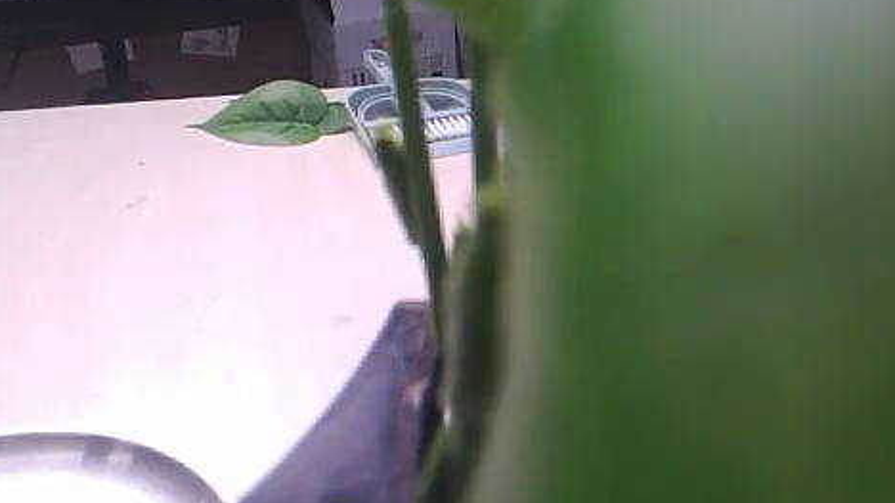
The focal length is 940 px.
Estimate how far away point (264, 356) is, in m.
0.44
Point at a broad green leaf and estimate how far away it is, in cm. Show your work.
Position in the image: (283, 111)
Opposite edges: (218, 112), (329, 112)
Apparent size = 329 - 218 = 111 px
Physical size ~ 8.8 cm
Distance = focal length * physical size / apparent size = 940 * 8.8 / 111 = 74.5 cm
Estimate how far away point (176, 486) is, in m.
0.33
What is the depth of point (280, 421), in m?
0.39
